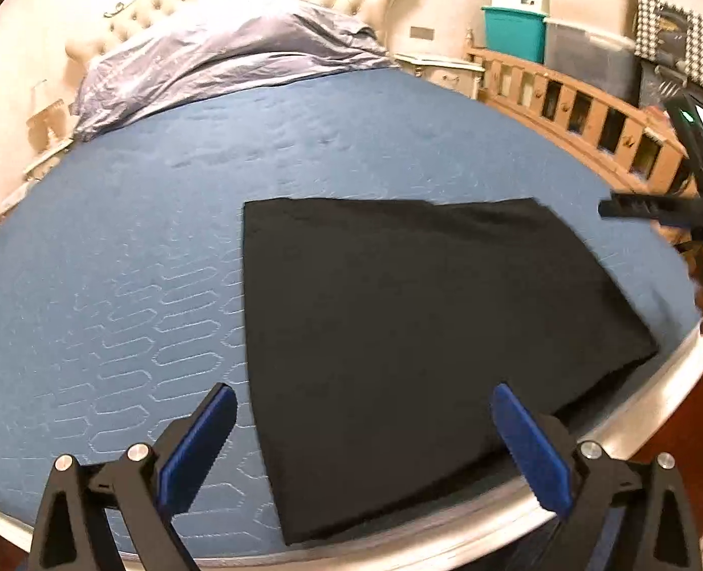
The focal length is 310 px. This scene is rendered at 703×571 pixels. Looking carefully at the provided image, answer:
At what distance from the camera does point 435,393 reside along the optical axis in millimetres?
170

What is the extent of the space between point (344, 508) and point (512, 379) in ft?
0.406

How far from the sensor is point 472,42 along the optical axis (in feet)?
5.228

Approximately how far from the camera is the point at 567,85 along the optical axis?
1.021m

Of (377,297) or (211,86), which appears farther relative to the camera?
(211,86)

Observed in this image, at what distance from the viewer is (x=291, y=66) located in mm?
1014

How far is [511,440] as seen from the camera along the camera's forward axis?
0.084 metres

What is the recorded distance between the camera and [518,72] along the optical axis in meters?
1.308

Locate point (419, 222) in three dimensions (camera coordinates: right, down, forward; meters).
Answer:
(0.059, -0.056, 0.270)

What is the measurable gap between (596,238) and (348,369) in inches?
13.58

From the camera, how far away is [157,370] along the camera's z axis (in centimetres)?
20.2

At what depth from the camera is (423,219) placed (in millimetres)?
272

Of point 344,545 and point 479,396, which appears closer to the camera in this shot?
point 344,545

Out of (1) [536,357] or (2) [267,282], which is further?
(2) [267,282]

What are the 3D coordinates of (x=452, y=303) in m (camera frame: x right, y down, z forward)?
(0.071, 0.012, 0.212)

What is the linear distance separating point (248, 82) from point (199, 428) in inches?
51.34

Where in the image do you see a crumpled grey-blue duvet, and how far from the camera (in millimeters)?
(225, 61), 941 millimeters

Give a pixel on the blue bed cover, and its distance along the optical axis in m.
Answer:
(112,268), 0.288 m

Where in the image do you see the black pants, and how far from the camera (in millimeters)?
[417, 340], 195 millimeters

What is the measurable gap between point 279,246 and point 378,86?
906 millimetres
